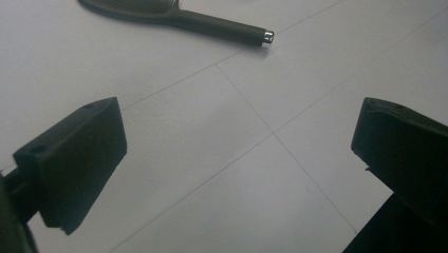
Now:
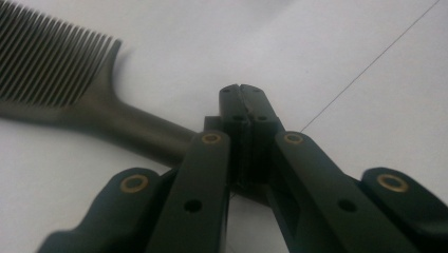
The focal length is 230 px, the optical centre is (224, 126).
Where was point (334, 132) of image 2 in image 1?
[277, 45]
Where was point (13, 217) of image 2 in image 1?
[131, 47]
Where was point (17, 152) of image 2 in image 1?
[137, 26]
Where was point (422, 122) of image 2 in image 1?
[322, 49]
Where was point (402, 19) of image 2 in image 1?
[312, 12]
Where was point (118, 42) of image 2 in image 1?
out of view
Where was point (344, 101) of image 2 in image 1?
[283, 35]
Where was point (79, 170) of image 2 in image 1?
[161, 37]
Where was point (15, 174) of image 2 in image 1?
[134, 33]
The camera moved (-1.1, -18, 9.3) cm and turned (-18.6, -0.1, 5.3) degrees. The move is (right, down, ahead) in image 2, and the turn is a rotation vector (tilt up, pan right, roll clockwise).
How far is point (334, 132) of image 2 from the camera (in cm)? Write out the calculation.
Same point in image 1: (277, 45)
Lens distortion: small
Without the rotation = (277, 45) rotated by (18.6, 0.1, -5.3) degrees = (275, -60)
Shift in y = -60 − 132 = -192 px
Pixels from centre = -60 − 126 = -186 px
Depth = (focal length × move down − pixels from centre × move ahead) ÷ shift = (230 × (-18) − (-186) × 9.3) ÷ (-192) = (-4140 − (-1729.8)) ÷ (-192) = -2410.2 ÷ (-192) = 12.6 cm
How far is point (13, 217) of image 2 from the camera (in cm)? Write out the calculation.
Same point in image 1: (131, 47)
Lens distortion: small
Without the rotation = (131, 47) rotated by (18.6, 0.1, -5.3) degrees = (102, -39)
Shift in y = -39 − 217 = -256 px
Pixels from centre = -39 − 126 = -165 px
Depth = (focal length × move down − pixels from centre × move ahead) ÷ shift = (230 × (-18) − (-165) × 9.3) ÷ (-256) = (-4140 − (-1534.5)) ÷ (-256) = -2605.5 ÷ (-256) = 10.2 cm
